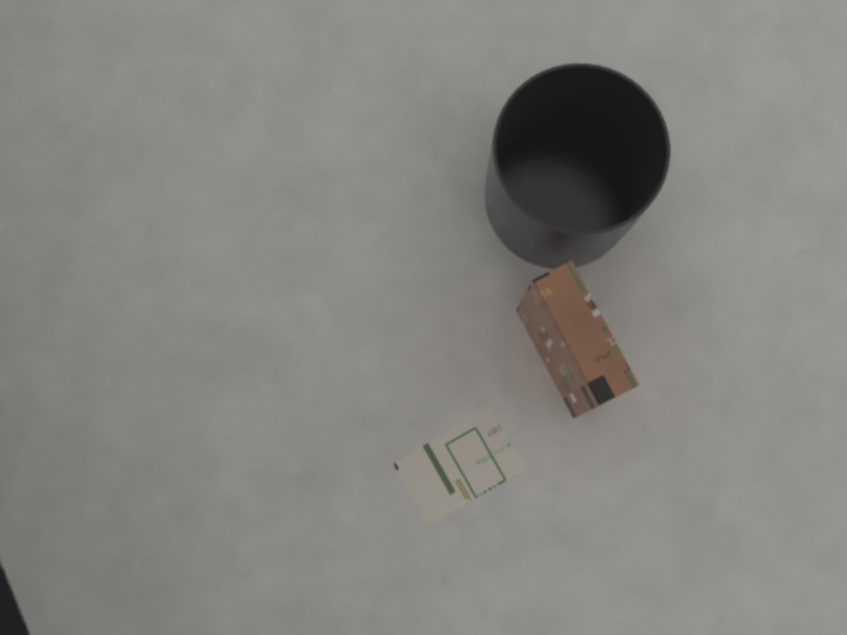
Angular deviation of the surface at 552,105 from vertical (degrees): 1°
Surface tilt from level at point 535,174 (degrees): 0°
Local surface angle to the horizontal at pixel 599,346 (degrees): 0°
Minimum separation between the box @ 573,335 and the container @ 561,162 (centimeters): 1.8 centimeters
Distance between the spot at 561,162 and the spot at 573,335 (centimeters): 19.6 centimeters
